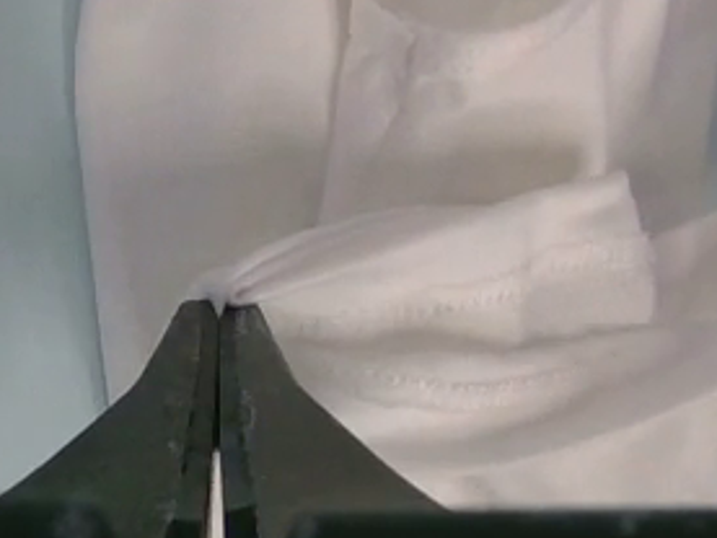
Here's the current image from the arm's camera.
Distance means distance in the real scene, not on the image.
how far point (53, 164) from point (213, 172) roughly 1.1 inches
Camera-to-point (154, 500) range? Roughly 3.1 inches from the viewpoint.
Looking at this photo, what's the depth of point (213, 172)? The camera is 6.8 inches from point (213, 172).
Estimate depth: point (337, 58). Looks like 7.0 inches.
Camera distance of point (309, 422)? I'd estimate 3.9 inches.
Estimate the real-world distance between point (337, 58) and point (154, 500). Looks like 4.6 inches.
What distance is point (154, 479) from the camera at? Point (154, 479) sits about 3.2 inches away.
How far away from the viewer does point (53, 164) sit? 6.5 inches, roughly.
